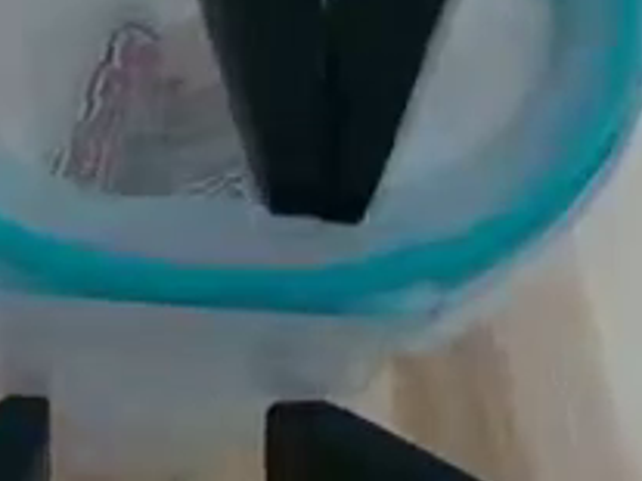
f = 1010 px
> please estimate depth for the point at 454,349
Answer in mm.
220
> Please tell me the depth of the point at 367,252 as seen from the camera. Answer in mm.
119
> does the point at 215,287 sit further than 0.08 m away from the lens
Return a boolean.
True
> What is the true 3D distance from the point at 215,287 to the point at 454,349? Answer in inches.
4.6
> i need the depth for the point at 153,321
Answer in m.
0.113
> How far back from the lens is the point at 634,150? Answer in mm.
267
